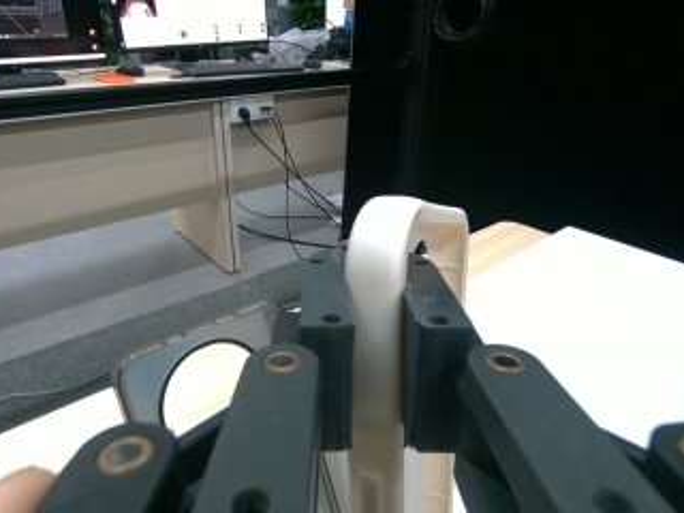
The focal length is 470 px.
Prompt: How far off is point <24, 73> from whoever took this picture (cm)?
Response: I'd estimate 146.8 cm.

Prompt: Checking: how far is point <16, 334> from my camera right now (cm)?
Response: Close to 149.8 cm.

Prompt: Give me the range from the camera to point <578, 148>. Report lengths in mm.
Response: Somewhere near 1165 mm.

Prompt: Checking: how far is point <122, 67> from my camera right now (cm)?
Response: That's 154.5 cm.

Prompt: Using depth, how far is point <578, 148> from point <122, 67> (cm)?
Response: Straight line: 143.3 cm.

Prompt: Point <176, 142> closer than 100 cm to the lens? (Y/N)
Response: N

